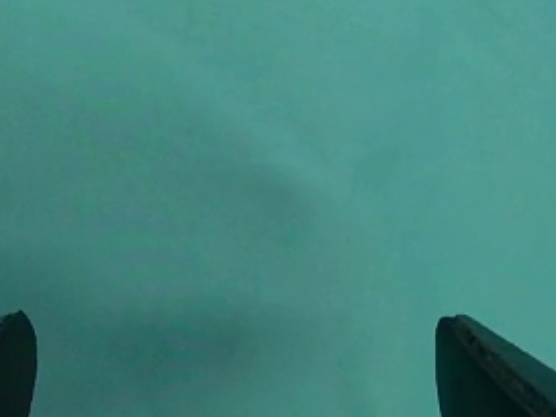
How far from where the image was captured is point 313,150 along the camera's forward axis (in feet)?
0.697

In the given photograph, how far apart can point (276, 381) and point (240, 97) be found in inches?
2.95

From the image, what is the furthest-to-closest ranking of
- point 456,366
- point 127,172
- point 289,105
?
point 289,105 > point 127,172 > point 456,366

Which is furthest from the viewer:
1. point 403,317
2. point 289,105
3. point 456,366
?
point 403,317

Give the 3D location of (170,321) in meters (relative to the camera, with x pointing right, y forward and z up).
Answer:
(-0.026, 0.196, -0.028)

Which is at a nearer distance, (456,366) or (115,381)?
(456,366)

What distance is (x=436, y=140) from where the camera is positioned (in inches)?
9.19

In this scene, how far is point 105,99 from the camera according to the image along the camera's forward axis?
183mm

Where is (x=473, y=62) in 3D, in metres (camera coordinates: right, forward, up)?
(0.057, 0.238, 0.043)

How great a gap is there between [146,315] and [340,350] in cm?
5.9

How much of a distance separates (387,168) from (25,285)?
0.337 feet

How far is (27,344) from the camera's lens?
0.471 feet

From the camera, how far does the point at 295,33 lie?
8.13 inches

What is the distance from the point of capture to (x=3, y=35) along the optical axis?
17.0cm

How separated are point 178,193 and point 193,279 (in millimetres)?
22

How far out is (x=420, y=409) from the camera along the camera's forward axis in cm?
23.9

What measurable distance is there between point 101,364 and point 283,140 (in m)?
0.072

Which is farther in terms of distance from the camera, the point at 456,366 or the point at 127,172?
the point at 127,172

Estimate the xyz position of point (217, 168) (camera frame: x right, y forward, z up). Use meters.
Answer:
(-0.015, 0.198, 0.010)

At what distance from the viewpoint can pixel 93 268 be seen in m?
0.184

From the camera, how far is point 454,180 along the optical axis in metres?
0.238

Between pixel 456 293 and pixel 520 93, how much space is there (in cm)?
6.5

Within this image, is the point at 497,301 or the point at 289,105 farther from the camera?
the point at 497,301
